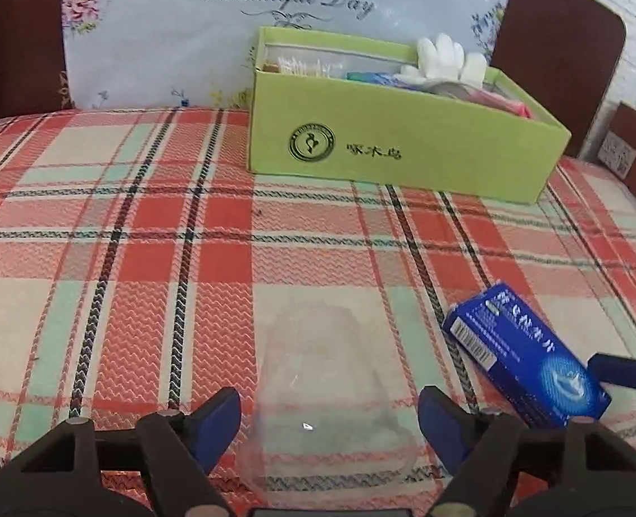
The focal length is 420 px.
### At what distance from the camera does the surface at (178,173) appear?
12 inches

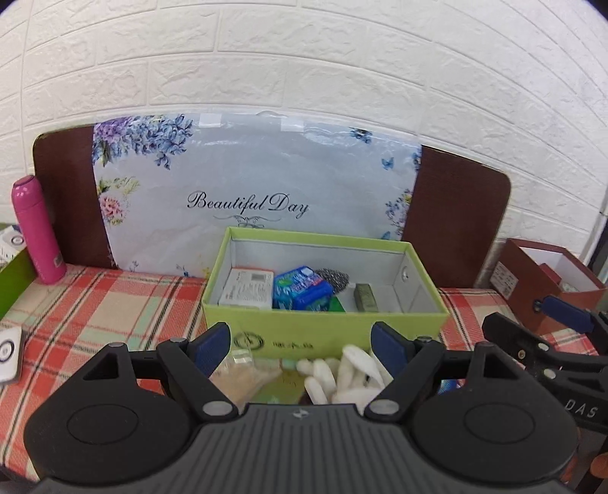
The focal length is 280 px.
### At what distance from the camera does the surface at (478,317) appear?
16 inches

